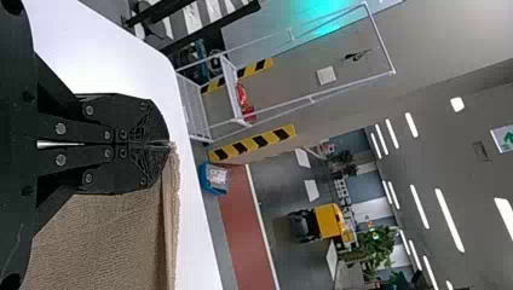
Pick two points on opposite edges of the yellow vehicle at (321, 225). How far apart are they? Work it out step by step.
Physical size ≈ 56.3 cm
Edge pixels: (321, 206), (321, 238)
Size in pixels = 238 - 206 = 32 px
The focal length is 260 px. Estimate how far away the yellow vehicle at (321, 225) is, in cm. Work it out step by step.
Depth = focal length × physical size / size in pixels = 260 × 56.3 / 32 = 457.4 cm
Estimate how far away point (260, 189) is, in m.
3.451
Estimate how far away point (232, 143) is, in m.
2.256
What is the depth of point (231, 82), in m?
2.048
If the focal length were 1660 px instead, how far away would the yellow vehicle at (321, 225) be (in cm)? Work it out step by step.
Depth = focal length × physical size / size in pixels = 1660 × 56.3 / 32 = 2920.6 cm
